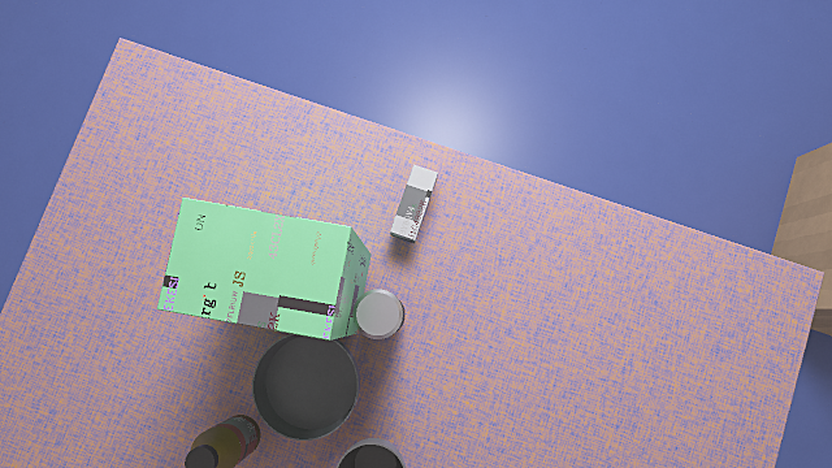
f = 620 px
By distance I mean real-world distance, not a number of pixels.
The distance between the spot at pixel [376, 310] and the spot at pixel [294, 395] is 20 cm.
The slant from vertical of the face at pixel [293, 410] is 90 degrees.
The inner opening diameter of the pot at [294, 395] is 12 cm.
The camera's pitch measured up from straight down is 8 degrees.
